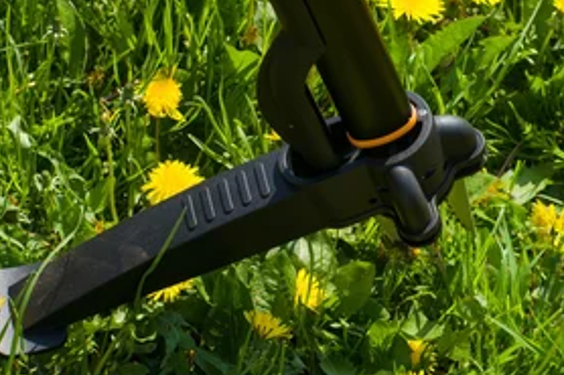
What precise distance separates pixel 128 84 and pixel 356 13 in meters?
0.72

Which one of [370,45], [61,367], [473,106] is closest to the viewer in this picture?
[370,45]

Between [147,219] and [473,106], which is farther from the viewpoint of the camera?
[473,106]

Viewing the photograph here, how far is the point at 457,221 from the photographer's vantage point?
6.71 ft

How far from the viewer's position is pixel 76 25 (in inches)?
86.2

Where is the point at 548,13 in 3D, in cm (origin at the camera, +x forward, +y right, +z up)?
(234, 48, 31)

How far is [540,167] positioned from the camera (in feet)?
7.41

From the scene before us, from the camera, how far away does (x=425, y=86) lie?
226 centimetres

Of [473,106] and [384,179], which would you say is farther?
[473,106]

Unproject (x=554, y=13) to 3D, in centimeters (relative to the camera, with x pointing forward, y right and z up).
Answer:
(235, 49, 31)

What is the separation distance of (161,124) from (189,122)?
0.05 meters

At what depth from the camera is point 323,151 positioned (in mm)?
1642

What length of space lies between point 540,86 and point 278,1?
0.94 meters

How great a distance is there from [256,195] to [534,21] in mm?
885

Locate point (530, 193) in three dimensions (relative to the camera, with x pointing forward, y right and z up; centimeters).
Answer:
(220, 42, -1)

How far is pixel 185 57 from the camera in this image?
7.34 ft

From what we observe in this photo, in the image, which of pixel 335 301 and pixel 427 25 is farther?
pixel 427 25

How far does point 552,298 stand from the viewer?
2.04 m

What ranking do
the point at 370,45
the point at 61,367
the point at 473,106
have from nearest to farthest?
the point at 370,45
the point at 61,367
the point at 473,106

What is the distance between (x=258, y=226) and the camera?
5.55 ft

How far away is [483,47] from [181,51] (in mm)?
525

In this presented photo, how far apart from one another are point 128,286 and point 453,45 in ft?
2.65

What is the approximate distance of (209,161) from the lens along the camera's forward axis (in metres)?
2.15
